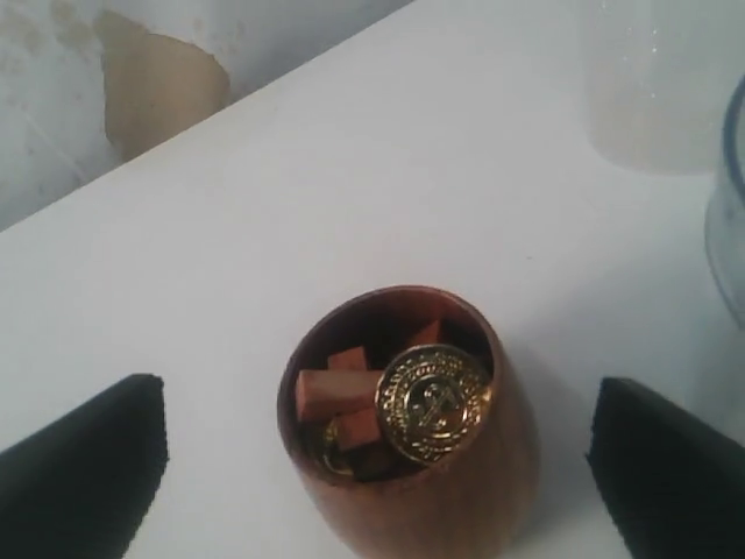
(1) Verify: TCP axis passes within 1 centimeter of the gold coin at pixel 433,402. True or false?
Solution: false
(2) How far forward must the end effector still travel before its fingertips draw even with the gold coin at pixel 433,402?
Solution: 3.0 centimeters
